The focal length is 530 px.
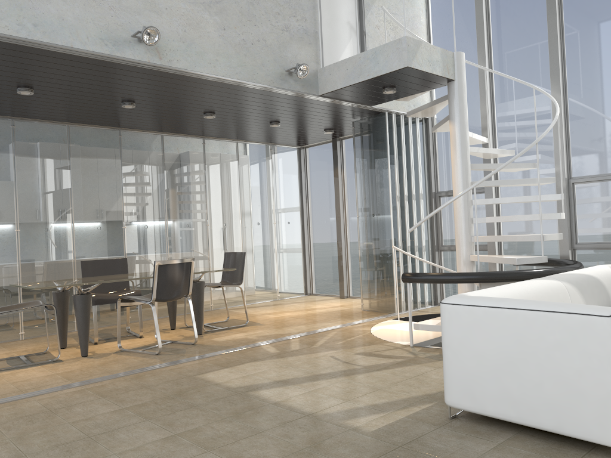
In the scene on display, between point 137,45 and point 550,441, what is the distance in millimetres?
4268

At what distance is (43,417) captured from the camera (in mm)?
3460

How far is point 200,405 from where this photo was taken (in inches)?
139

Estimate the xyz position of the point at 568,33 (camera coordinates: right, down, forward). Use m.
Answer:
(3.09, -2.29, 6.21)

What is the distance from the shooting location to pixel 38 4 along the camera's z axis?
4080 mm

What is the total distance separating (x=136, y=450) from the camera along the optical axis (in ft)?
9.29

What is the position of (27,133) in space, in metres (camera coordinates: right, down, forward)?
(-3.42, -1.17, 6.52)

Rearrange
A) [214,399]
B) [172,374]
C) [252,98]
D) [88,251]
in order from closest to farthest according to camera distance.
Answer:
[214,399] → [172,374] → [252,98] → [88,251]

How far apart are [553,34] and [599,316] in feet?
16.2

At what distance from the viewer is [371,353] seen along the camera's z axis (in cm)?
482

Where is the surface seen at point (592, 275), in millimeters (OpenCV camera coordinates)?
(2263, 369, 4169)

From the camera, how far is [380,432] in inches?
115

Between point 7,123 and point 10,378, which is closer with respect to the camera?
point 10,378

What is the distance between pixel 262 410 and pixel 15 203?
4.65 metres

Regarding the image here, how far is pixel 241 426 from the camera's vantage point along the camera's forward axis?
3111 mm

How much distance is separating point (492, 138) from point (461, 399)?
4.76 meters

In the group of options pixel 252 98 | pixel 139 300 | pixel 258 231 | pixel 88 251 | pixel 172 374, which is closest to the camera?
pixel 172 374

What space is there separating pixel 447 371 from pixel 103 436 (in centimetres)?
202

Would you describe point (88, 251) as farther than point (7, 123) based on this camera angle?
Yes

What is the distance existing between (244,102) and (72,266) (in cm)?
311

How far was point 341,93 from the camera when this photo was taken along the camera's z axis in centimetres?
605

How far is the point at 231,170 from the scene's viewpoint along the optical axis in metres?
8.57

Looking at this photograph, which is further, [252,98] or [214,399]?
[252,98]
